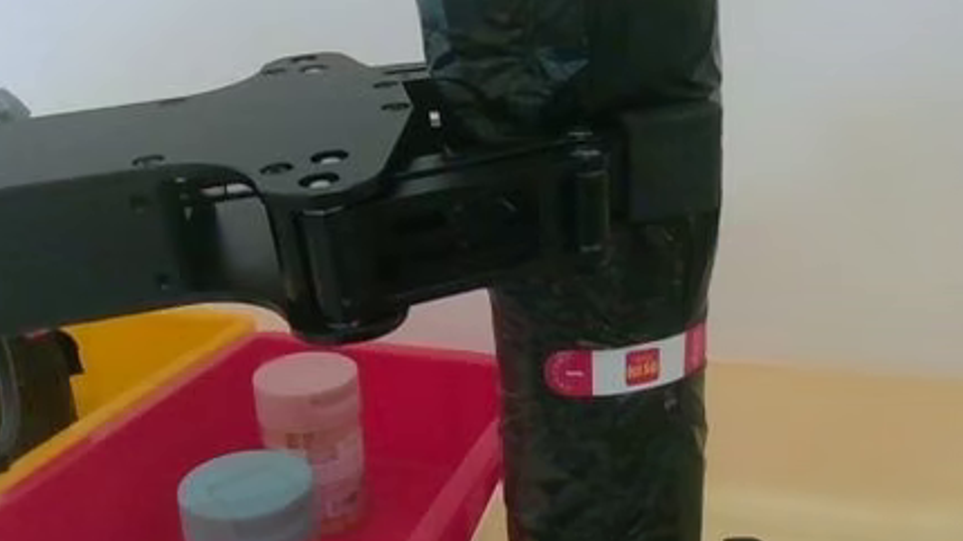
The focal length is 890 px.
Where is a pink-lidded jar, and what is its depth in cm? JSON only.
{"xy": [313, 434], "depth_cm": 40.5}
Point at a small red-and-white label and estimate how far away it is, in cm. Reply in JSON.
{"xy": [631, 367], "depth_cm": 16.8}
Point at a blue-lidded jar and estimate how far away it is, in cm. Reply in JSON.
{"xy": [245, 533], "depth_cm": 30.7}
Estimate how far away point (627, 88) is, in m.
0.144
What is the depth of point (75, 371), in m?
0.479
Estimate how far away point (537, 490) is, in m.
0.188
